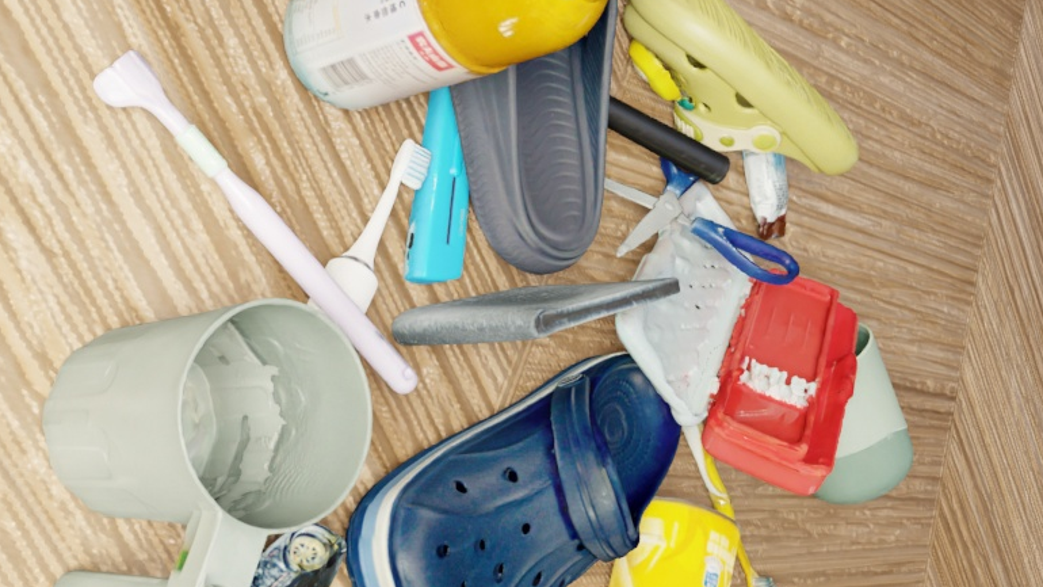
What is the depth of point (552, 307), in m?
0.619
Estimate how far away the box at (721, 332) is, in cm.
75.1
